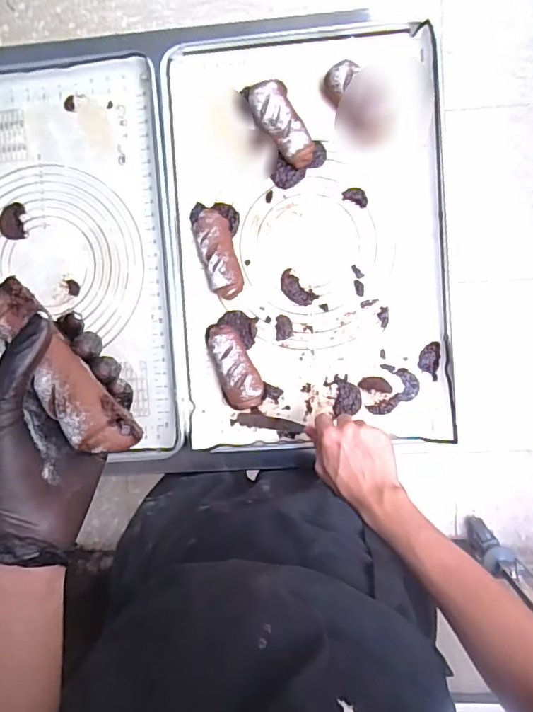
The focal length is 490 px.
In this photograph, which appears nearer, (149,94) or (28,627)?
(28,627)

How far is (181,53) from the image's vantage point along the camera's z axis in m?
0.692

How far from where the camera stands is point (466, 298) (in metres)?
1.469

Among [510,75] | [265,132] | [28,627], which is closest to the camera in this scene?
[28,627]

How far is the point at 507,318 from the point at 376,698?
4.247 feet

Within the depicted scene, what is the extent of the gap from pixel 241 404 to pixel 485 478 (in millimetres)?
979

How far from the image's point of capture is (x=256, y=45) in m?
0.697

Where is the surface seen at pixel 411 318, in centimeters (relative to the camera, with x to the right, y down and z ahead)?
(21.0, -5.4, 71.6)

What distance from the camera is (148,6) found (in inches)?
52.58

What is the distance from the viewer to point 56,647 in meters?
0.317

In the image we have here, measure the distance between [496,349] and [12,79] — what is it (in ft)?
4.340

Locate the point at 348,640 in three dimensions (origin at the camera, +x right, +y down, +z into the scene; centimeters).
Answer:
(6.1, 20.9, 36.3)

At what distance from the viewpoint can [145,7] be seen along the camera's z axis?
1337 mm

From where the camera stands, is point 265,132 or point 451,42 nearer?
point 265,132

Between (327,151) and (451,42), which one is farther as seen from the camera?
(451,42)

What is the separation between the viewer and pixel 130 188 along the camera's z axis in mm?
724

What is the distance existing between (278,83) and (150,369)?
0.442 meters

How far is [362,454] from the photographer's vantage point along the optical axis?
0.579 meters

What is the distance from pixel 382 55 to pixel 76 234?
505 mm

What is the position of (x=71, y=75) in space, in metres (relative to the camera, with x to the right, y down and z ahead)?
(-0.282, -0.406, 0.716)

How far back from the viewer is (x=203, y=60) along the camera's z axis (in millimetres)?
700

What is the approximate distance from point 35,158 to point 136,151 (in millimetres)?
152

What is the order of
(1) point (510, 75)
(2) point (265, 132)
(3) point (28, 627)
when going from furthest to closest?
(1) point (510, 75) → (2) point (265, 132) → (3) point (28, 627)
